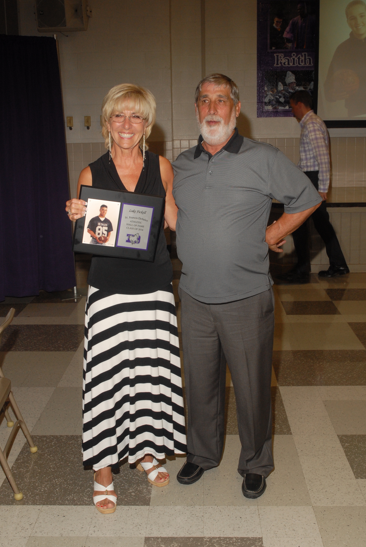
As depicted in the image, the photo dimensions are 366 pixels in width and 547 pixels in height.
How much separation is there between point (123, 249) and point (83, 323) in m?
2.41

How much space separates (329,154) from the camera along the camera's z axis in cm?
553

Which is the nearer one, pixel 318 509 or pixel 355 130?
pixel 318 509

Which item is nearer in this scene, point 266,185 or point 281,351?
point 266,185

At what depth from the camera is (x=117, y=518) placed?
81.0 inches

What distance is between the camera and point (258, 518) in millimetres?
2046

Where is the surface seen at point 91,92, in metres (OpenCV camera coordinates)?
(-1.10, -2.19, 6.21)

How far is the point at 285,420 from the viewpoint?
2.76m

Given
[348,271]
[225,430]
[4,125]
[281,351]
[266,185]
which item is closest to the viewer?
[266,185]

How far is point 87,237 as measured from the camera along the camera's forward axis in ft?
6.33

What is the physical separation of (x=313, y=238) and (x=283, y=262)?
43 cm

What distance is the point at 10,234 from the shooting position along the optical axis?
187 inches

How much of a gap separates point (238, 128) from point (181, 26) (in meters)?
1.41

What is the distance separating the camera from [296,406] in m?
2.90

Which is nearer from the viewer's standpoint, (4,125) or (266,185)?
(266,185)

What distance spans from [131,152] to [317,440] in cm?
164

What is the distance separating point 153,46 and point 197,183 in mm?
4772

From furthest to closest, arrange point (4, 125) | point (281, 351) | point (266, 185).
point (4, 125), point (281, 351), point (266, 185)

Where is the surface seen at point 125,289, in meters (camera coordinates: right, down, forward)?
(-0.22, 0.06, 2.02)

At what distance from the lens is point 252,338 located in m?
2.03

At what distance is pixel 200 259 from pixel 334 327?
2.40 m

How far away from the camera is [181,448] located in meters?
2.24

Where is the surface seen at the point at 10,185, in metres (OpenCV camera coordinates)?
(-1.56, -0.80, 4.66)
